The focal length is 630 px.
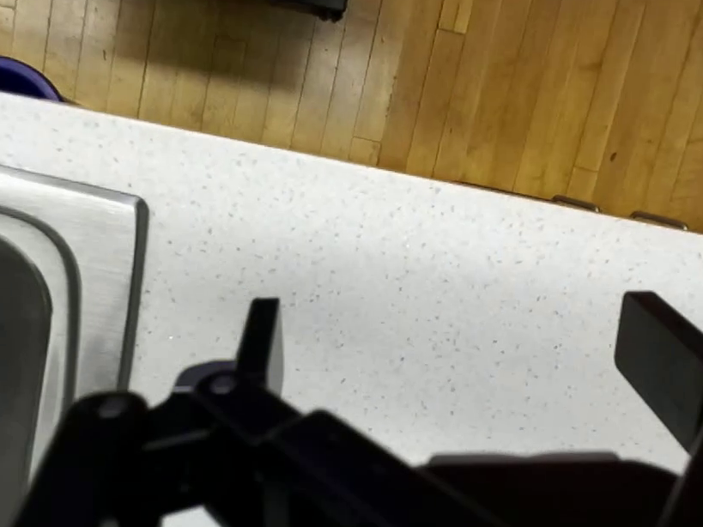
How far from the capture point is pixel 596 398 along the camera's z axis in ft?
1.431

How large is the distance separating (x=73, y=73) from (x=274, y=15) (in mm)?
383

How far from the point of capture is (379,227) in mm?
385

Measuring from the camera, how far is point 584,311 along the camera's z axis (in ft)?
1.377

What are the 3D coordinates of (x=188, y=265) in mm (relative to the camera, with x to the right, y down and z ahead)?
(-98, 1, 372)

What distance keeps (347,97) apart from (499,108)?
309mm

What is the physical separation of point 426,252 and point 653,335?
0.251 meters

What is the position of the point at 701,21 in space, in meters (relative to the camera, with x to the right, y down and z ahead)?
(0.708, -0.490, 1.281)

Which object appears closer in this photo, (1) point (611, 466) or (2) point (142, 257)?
(1) point (611, 466)

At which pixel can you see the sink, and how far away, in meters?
[107,273], 0.363 meters

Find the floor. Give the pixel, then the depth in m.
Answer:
[549, 75], 1.259 m

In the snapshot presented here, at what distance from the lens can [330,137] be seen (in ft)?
4.005

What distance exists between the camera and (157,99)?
3.784 feet

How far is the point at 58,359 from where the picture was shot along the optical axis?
1.222 feet

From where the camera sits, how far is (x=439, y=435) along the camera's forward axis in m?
0.424

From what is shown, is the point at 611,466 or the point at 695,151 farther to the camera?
the point at 695,151

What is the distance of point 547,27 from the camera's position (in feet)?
4.054

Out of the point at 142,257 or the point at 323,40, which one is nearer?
the point at 142,257

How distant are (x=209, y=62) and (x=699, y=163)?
3.404ft
